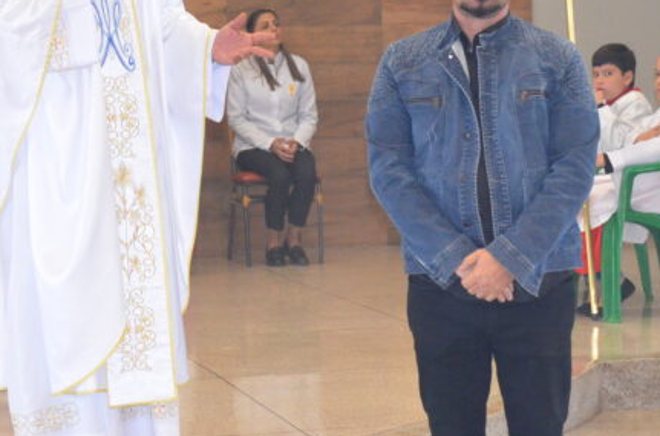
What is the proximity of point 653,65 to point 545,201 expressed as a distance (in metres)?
6.52

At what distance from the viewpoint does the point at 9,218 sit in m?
3.82

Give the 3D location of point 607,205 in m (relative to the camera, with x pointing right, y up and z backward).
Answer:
(1.05, 0.05, -6.27)

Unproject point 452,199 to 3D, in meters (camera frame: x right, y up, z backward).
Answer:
(0.25, 0.04, -3.40)

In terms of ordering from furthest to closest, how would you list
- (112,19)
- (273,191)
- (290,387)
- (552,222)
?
(273,191)
(290,387)
(112,19)
(552,222)

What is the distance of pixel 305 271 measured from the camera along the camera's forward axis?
8.06 m

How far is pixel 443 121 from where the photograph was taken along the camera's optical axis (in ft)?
11.2

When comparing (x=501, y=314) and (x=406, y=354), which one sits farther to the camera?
(x=406, y=354)

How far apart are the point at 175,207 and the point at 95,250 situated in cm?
29

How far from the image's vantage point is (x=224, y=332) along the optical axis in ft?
20.4

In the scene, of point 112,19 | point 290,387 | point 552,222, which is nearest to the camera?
point 552,222

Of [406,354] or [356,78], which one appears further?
[356,78]

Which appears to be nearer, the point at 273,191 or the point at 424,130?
the point at 424,130

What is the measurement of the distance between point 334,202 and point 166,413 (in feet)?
17.4

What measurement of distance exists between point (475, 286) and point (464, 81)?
1.44ft

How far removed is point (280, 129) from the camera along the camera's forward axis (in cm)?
840

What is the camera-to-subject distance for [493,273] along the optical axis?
10.7 feet

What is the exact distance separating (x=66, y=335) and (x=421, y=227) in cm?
90

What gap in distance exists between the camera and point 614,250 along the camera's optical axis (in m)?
6.37

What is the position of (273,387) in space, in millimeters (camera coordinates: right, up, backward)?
(-177, -526, -5092)

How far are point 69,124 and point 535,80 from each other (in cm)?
111

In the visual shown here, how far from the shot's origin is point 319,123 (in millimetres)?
9089

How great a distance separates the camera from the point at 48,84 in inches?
149
